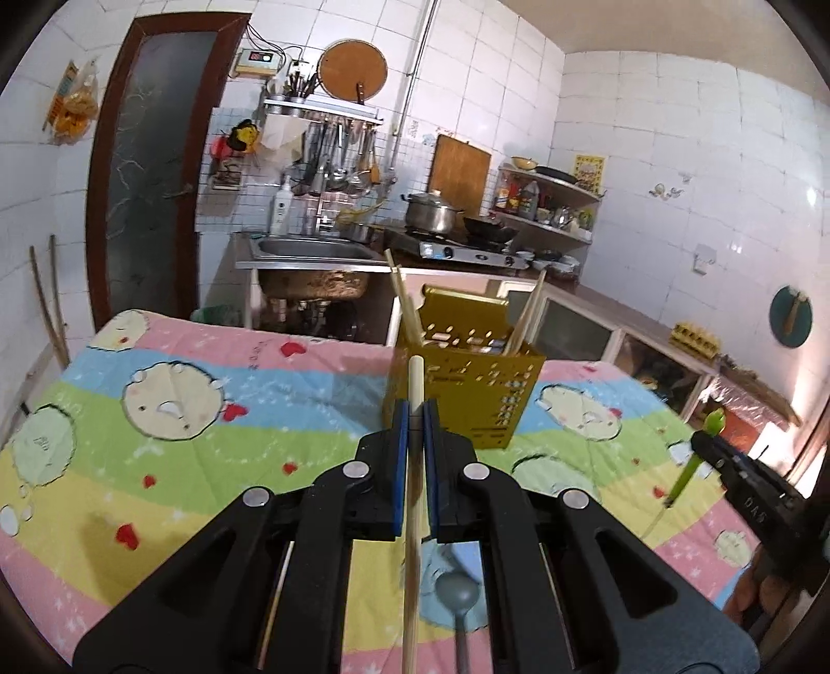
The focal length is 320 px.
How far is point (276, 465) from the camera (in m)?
0.269
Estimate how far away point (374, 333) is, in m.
1.405
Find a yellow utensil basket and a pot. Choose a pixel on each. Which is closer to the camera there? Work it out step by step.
Yellow utensil basket: at (482, 392), depth ≈ 32.5 cm
Pot: at (430, 214), depth ≈ 138.5 cm
Compare the depths: 32.5 < 138.5
Closer to the camera: yellow utensil basket
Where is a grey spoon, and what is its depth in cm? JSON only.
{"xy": [456, 590], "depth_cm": 18.7}
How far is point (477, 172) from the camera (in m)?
1.840
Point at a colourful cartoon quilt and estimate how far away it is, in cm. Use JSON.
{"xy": [171, 415], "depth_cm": 26.9}
